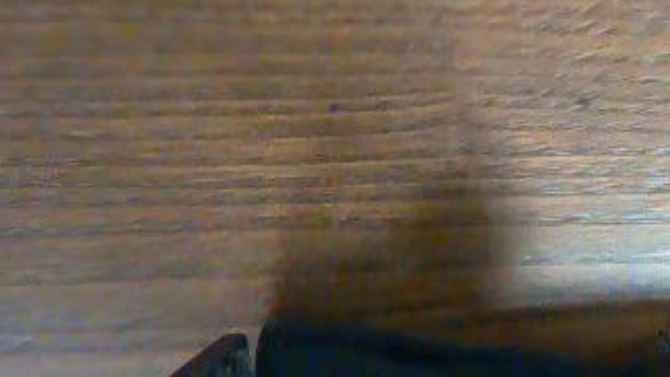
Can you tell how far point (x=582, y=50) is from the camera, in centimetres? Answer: Point (x=582, y=50) sits about 10.5 centimetres away.
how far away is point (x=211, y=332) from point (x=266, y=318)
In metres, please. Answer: The distance is about 0.009 metres.
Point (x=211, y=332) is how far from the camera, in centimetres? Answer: 11.2 centimetres from the camera.
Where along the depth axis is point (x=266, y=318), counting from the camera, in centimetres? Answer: About 11.1 centimetres from the camera.
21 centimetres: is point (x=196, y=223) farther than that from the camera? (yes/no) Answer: no
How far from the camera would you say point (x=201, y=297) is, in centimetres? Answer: Roughly 11.1 centimetres.
